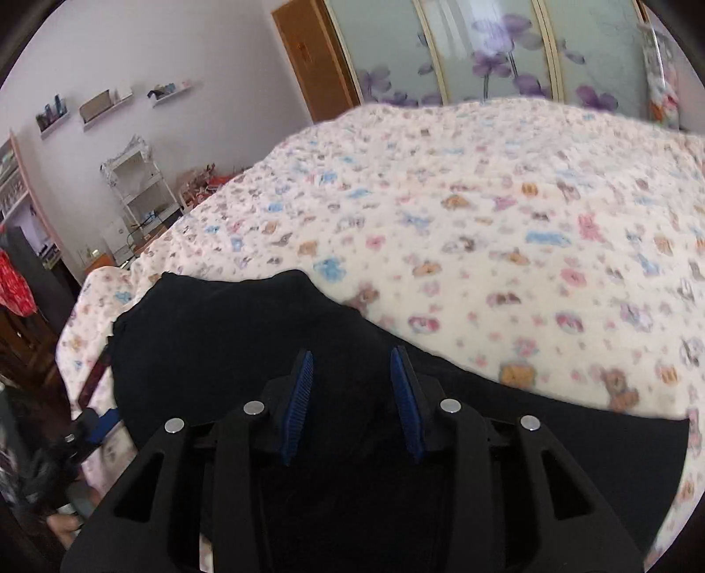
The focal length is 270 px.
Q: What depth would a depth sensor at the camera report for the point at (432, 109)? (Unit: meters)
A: about 0.818 metres
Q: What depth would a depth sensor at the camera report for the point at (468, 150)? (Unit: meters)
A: about 0.502 metres
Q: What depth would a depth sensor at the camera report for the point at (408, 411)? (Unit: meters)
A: about 0.082 metres
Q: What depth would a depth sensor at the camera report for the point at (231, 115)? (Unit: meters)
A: about 2.086 metres
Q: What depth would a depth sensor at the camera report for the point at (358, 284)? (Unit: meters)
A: about 0.289 metres
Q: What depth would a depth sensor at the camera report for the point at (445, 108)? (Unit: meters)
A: about 0.797 metres
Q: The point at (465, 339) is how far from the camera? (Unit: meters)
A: about 0.200 metres
